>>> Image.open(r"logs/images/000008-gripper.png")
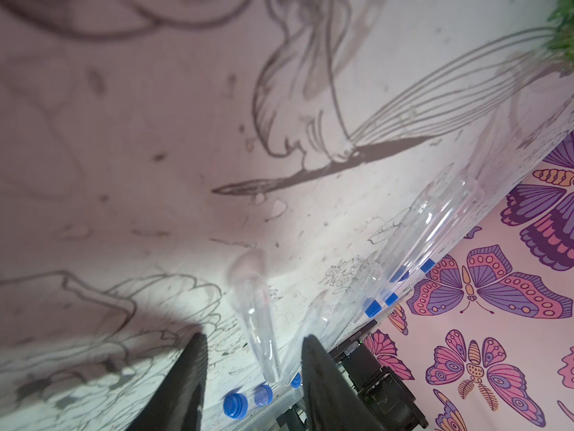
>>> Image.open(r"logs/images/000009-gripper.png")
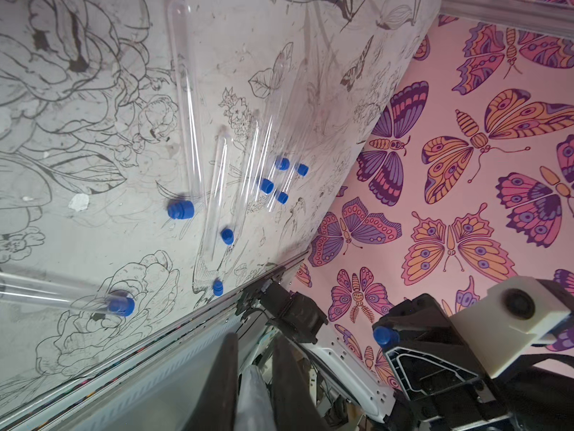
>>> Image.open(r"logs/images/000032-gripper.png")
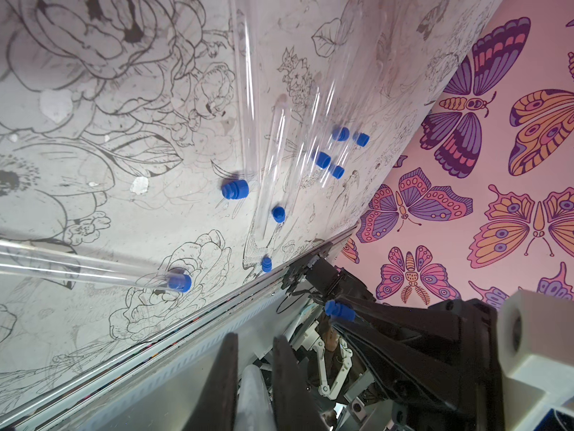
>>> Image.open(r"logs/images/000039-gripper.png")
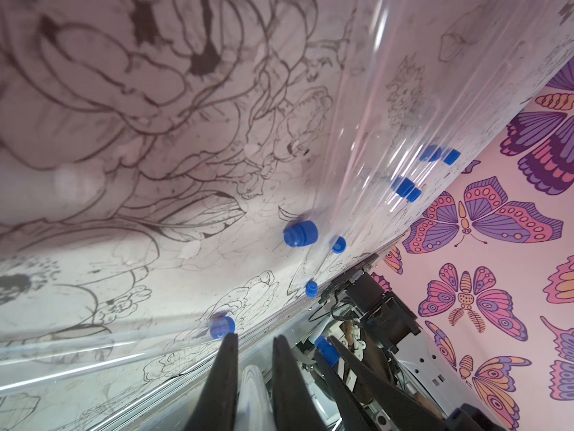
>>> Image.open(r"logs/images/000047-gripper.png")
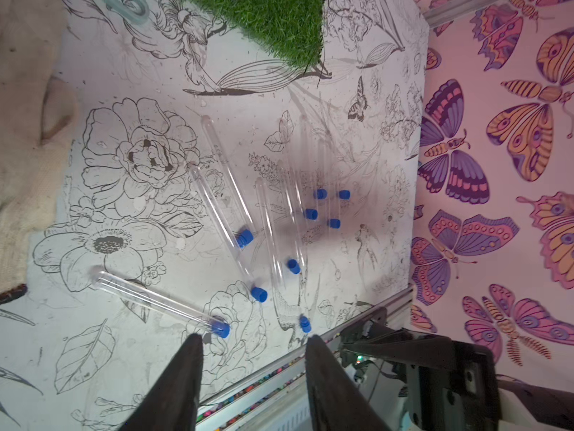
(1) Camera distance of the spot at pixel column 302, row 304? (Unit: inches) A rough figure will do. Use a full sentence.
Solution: The spot at pixel column 302, row 304 appears at a camera distance of 16 in.
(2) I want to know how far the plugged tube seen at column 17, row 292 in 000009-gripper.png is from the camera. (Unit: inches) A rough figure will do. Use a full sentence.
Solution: The distance between the lens and the plugged tube seen at column 17, row 292 in 000009-gripper.png is 5 in.
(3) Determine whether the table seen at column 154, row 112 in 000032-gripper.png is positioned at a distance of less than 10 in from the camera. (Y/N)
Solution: Y
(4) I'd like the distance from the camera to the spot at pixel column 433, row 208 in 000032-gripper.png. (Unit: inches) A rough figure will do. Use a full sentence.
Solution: The estimated depth of the spot at pixel column 433, row 208 in 000032-gripper.png from the camera is 28 in.
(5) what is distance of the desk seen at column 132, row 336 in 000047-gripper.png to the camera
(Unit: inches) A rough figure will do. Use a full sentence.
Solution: The depth at the desk seen at column 132, row 336 in 000047-gripper.png is 9 in.
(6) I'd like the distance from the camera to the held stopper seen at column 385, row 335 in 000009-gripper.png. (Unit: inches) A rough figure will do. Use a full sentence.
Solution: The distance between the lens and the held stopper seen at column 385, row 335 in 000009-gripper.png is 9 in.
